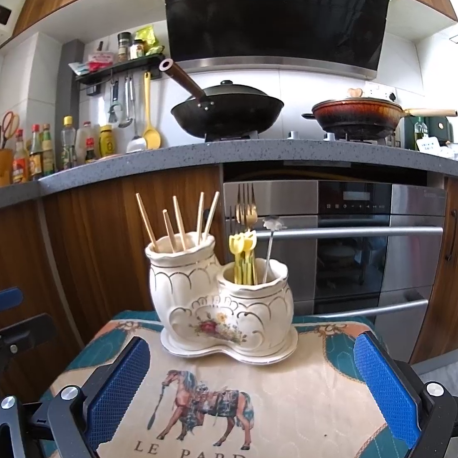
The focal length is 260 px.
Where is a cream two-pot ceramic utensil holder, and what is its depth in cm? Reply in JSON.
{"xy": [207, 314], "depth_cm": 28.2}
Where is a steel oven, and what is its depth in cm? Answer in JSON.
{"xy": [357, 247], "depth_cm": 57.4}
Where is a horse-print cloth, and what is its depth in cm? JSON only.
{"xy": [219, 442], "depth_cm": 20.4}
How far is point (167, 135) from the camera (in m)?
0.938
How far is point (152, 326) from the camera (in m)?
0.386
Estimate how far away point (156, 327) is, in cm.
38.6
